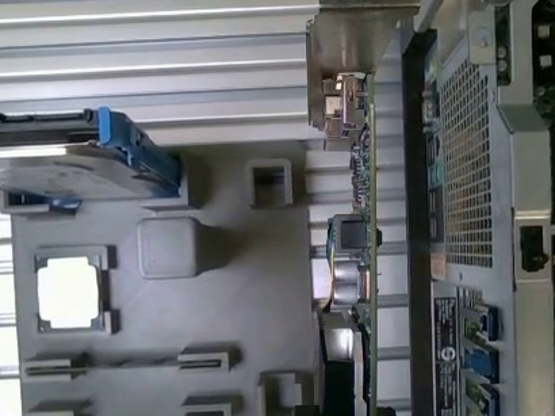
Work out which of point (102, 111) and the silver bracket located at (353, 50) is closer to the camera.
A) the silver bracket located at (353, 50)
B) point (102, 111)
A
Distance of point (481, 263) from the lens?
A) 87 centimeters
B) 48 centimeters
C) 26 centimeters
C
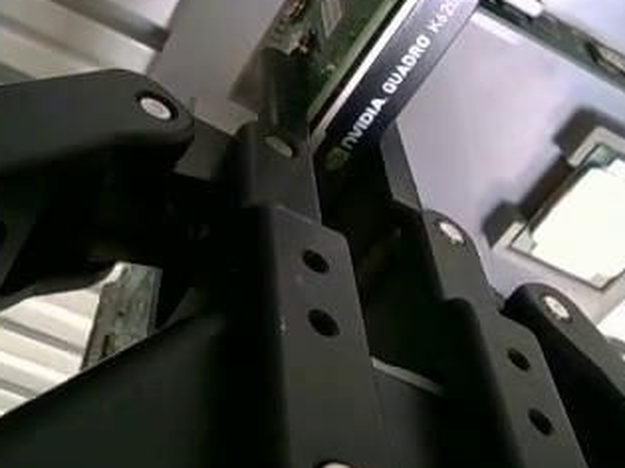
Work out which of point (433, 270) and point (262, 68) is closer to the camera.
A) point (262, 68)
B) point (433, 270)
B
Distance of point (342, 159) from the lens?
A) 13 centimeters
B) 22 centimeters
A
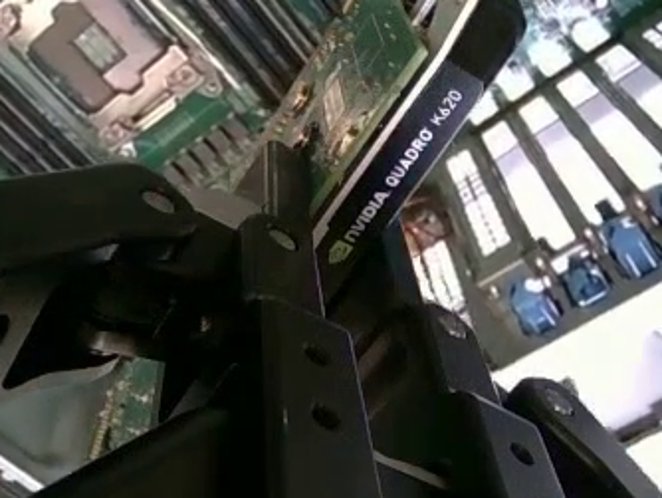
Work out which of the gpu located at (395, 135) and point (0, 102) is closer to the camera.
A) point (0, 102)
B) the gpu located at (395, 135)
B
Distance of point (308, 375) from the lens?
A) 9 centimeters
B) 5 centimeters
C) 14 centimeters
A
